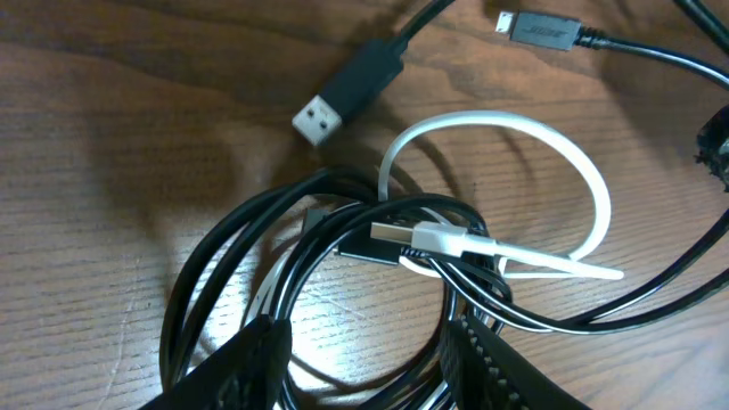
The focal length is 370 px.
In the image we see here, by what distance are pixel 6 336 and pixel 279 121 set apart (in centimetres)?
10.1

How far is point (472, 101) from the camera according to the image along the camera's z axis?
0.147 m

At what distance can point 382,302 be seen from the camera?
15.4 centimetres

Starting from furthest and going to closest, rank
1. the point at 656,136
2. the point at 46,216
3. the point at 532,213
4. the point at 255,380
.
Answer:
the point at 656,136 → the point at 532,213 → the point at 46,216 → the point at 255,380

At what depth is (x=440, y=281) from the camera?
0.163 m

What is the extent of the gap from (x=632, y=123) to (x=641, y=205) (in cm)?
4.9

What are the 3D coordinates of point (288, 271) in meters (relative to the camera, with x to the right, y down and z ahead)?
(-0.025, 0.021, 0.119)

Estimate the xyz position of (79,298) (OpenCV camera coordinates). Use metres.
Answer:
(-0.087, 0.028, 0.111)

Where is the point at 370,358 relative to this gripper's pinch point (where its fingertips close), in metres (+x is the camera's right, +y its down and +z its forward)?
(0.002, 0.031, 0.063)

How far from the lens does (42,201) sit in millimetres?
102

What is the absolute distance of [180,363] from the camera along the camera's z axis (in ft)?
0.378

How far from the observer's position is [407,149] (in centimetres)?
14.1

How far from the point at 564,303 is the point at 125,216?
207 millimetres

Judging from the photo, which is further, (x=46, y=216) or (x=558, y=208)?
(x=558, y=208)

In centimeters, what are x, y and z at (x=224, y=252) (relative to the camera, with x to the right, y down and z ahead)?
(-4.8, 1.6, 12.3)

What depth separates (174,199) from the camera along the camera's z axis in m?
0.115

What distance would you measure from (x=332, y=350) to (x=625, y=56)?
7.46 inches

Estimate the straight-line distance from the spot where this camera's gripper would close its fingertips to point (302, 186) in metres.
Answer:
0.052

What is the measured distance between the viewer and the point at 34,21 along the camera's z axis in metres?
0.093

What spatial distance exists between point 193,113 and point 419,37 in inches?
3.20

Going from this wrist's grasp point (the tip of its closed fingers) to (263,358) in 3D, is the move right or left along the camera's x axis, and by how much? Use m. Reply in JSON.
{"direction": "left", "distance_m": 0.019}

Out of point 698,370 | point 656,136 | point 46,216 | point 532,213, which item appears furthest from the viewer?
point 698,370

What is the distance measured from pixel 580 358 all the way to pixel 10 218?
0.876 feet

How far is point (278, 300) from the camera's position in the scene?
0.118 metres

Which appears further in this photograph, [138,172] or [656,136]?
[656,136]

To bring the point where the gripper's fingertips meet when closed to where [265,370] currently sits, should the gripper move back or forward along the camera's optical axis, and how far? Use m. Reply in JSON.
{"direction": "back", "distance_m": 0.031}

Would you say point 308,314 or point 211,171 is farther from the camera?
point 308,314
